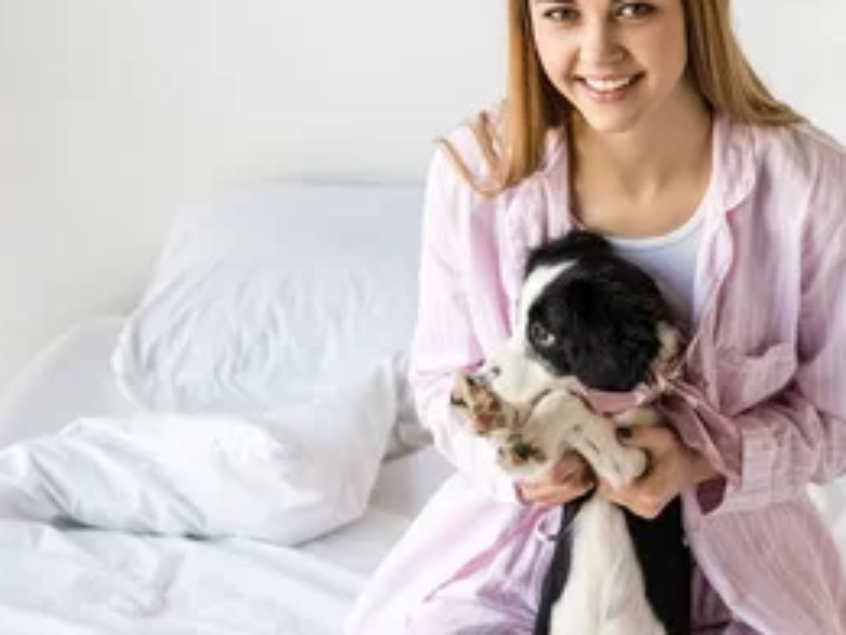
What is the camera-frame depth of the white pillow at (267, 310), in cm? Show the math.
Opposite edges: (124, 325), (414, 325)
Real size parallel to the image plane ~ 33.2 cm
Size in the image = 414 - 124 = 290 px
Focal length ~ 2350 px
Distance from the camera = focal length * real size / size in the image = 2350 * 33.2 / 290 = 269.0 cm
